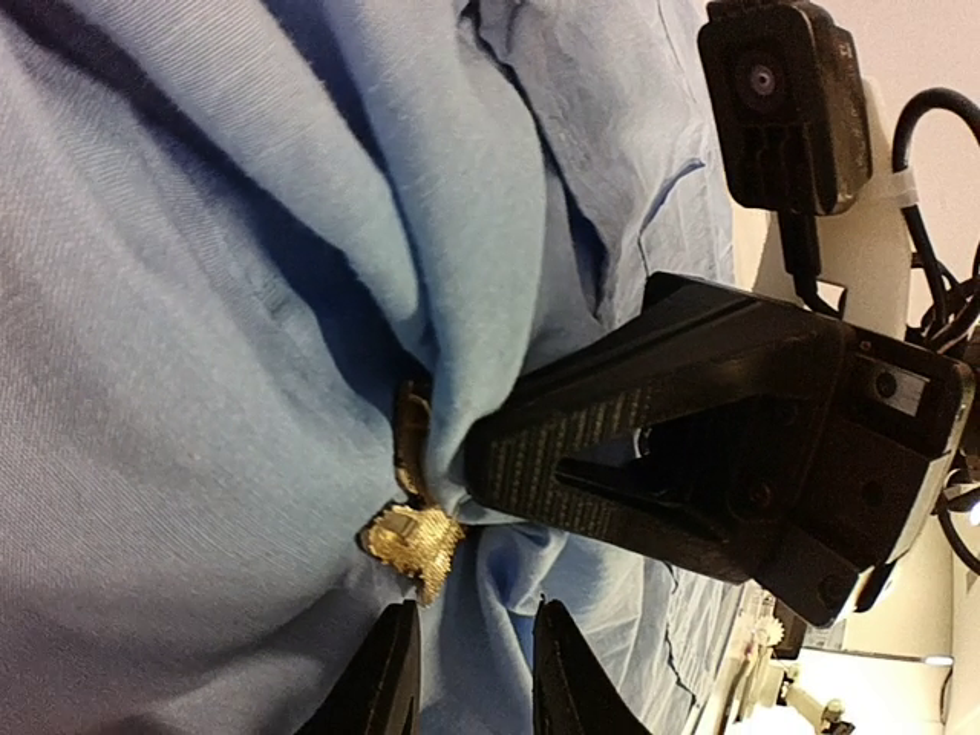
[INFO] end effector to the brooch near [411, 542] axial: 9 mm.
[INFO] the shirt near [184, 385] distance (gripper tips): 69 mm.
[INFO] the brooch near [411, 542] horizontal side vs hand: Left.
